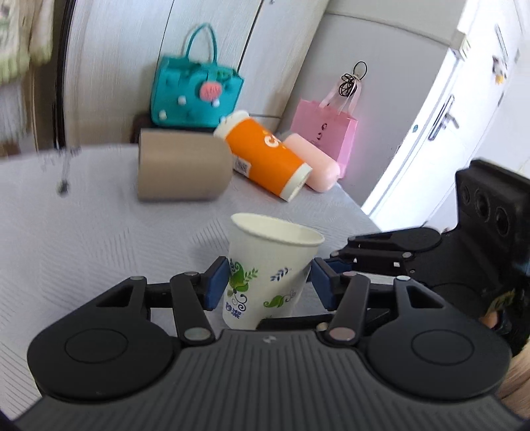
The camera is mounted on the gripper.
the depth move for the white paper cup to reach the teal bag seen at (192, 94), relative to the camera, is farther
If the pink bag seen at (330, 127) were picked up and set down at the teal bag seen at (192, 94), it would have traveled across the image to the left.
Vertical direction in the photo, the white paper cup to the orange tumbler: up.
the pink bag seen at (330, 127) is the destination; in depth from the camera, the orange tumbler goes farther
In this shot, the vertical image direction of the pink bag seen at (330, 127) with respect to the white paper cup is up.
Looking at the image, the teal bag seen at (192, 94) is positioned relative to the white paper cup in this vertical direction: up.
